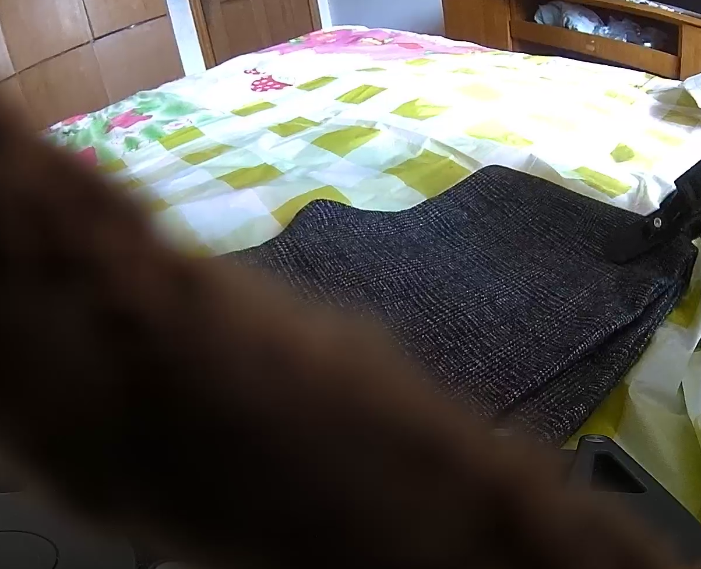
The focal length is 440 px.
Input: So how far away from us is pixel (342, 76) in this picture? Reply in plain English.
Output: The camera is separated from pixel (342, 76) by 645 mm.
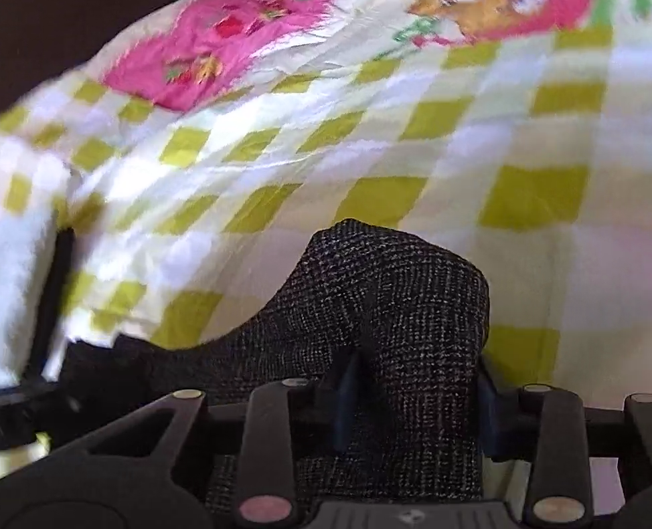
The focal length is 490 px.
Input: So how far away from us is pixel (348, 25) in this picture? Reply in plain English.
Output: The camera is separated from pixel (348, 25) by 723 mm.
